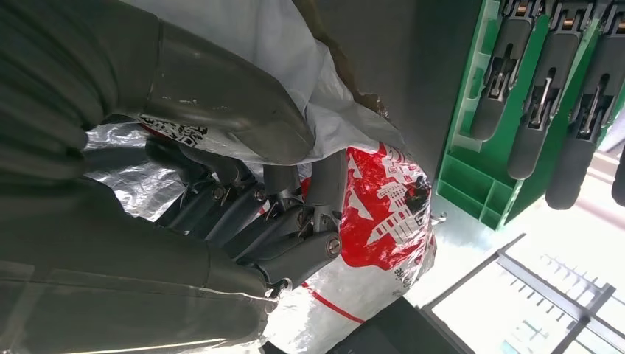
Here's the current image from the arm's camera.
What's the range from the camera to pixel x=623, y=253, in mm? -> 1887 mm
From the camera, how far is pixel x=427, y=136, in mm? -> 368 mm
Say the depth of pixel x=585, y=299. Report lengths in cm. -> 208.9 cm
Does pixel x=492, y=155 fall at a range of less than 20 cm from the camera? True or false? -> false
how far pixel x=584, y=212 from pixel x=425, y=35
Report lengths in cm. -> 233.5 cm
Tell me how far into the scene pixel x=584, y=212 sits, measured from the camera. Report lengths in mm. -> 1950 mm
